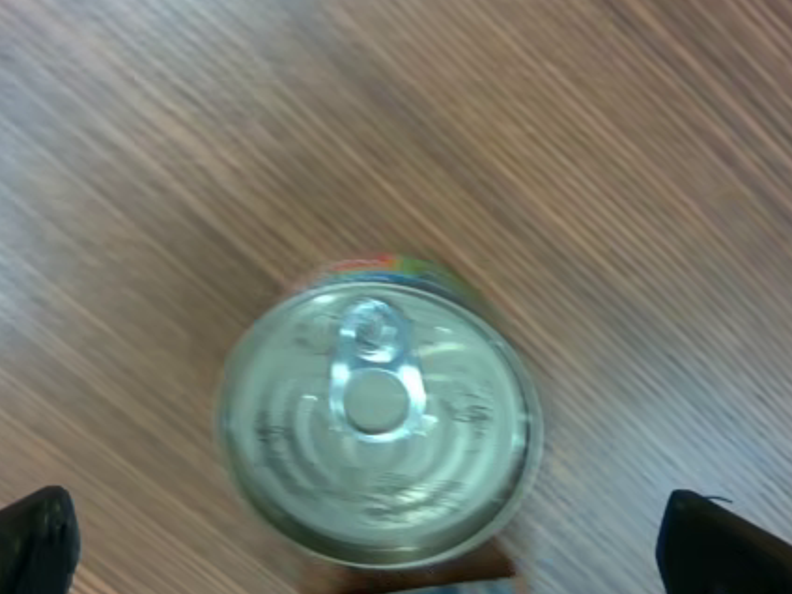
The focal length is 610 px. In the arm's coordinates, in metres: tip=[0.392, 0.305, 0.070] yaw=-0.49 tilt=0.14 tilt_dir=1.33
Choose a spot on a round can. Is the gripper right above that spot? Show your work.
Round can: at (380, 421)
Going straight down, the gripper lands at: (375, 383)
Error right in the image ≈ 0.002 m
Error up in the image ≈ -0.009 m
Image right, in the arm's axes = (cos(yaw), sin(yaw)) = (cos(-0.49), sin(-0.49)) = (0.882, -0.471)
Image up, in the arm's axes = (-sin(yaw), cos(yaw)) = (0.471, 0.882)
Move = error right * image right + error up * image up = 0.002 * (0.882, -0.471) + (-0.009) * (0.471, 0.882) = (-0.002, -0.009) m
Goal = tip + move = (0.392, 0.305) + (-0.002, -0.009) = (0.390, 0.296) m
Distance to move = sqrt((-0.002)^2 + (-0.009)^2) = 0.009 m
Lined up (within 0.02 m)? 0.009 < 0.02, so yes
